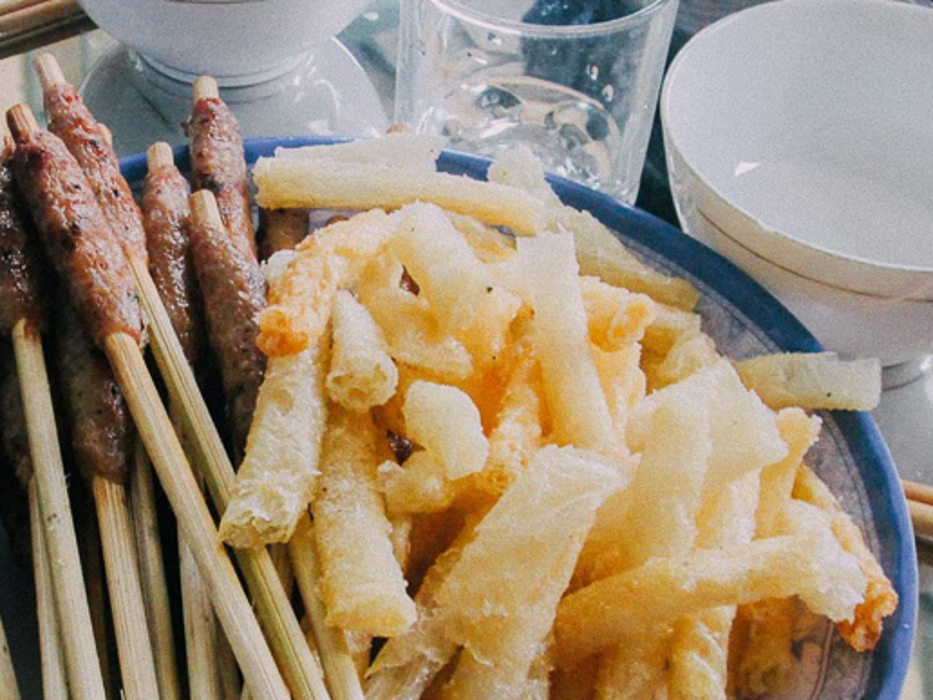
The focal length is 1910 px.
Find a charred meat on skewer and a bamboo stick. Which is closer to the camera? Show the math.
Charred meat on skewer: at (230, 315), depth: about 45.8 cm
Bamboo stick: at (248, 559), depth: about 40.5 cm
Compare the depths: 40.5 < 45.8
Closer to the camera: bamboo stick
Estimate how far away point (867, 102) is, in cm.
59.8
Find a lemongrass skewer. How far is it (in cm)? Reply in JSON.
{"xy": [248, 655], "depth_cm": 39.1}
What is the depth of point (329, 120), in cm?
63.7
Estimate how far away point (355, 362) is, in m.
0.42
